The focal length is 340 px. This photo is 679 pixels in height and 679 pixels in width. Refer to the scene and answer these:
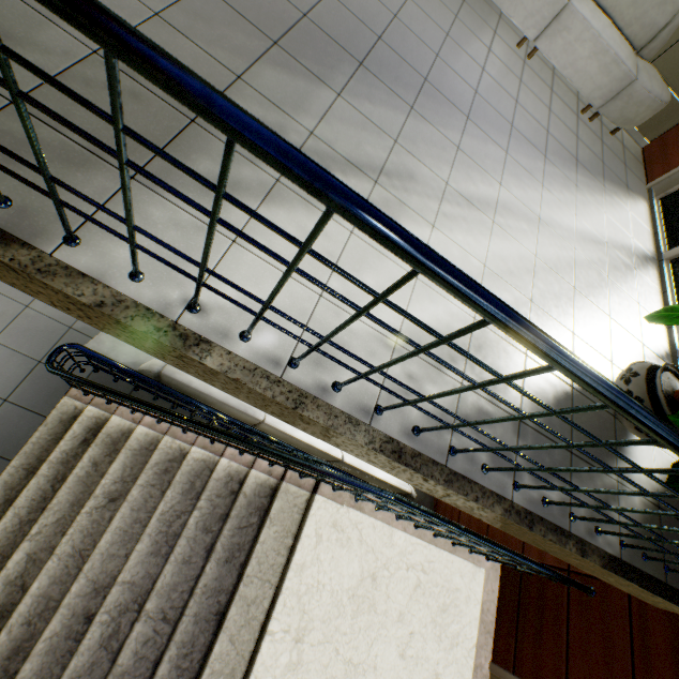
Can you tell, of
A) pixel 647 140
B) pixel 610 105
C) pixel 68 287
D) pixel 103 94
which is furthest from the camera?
pixel 647 140

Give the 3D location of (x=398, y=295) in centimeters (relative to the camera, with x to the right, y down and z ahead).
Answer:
(36, -27, 205)

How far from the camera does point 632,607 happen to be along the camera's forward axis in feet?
9.11

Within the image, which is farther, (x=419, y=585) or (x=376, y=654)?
(x=419, y=585)

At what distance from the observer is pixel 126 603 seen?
2.91 m

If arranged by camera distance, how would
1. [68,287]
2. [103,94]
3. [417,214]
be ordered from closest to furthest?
[68,287]
[103,94]
[417,214]

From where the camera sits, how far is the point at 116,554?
3.11 meters

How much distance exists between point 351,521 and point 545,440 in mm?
1935

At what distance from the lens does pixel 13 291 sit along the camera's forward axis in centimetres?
409

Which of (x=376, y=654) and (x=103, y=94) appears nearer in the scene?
(x=103, y=94)

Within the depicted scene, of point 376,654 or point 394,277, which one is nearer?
point 394,277

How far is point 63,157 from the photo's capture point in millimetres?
1437

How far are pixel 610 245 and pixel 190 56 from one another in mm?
4161

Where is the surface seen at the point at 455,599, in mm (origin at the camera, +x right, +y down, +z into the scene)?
(1188, 2654, 3498)

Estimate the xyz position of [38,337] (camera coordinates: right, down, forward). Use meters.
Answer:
(-3.56, -0.02, 4.06)

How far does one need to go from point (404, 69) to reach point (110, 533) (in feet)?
15.9

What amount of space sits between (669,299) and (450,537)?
354 centimetres

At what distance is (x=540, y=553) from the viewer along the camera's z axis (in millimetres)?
3579

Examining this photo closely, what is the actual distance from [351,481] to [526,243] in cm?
241

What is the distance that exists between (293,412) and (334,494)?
205cm

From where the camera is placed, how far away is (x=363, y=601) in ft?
10.2

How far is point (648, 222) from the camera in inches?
174

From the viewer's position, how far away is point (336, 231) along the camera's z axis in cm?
199
